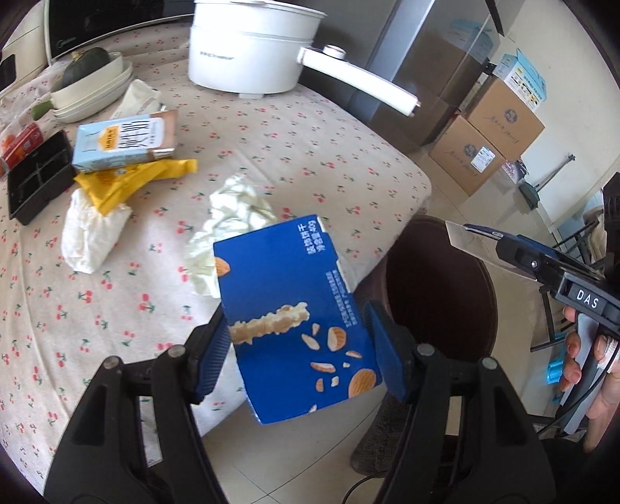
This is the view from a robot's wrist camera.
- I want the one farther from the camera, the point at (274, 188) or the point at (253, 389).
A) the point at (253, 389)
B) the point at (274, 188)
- B
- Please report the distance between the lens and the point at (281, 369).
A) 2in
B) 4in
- B
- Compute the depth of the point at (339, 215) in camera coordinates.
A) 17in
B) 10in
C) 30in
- B
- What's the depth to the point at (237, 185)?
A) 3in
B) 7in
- B
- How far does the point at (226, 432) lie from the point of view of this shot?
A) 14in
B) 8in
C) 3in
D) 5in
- A
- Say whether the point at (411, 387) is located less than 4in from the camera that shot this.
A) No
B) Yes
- B
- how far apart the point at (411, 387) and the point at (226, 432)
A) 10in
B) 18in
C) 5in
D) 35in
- B
